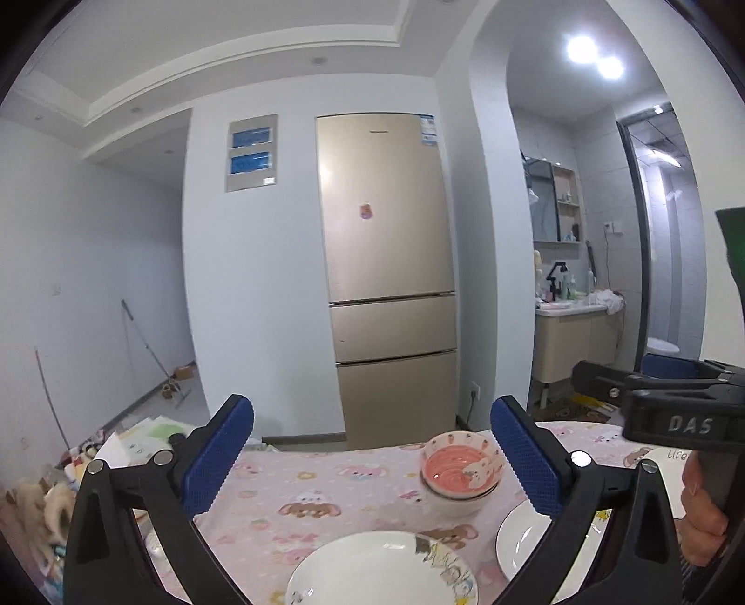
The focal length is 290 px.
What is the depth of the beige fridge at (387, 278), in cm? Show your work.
Real size: about 51.1 cm
Edge pixels: (328, 283), (452, 273)
Size in the image = sqrt((452 - 328)^2 + (283 - 273)^2) = 124 px
Distance from the camera = focal length * real size / size in the image = 290 * 51.1 / 124 = 119.5 cm
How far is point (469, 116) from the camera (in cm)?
119.2
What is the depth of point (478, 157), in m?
1.224
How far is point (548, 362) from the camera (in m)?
1.373
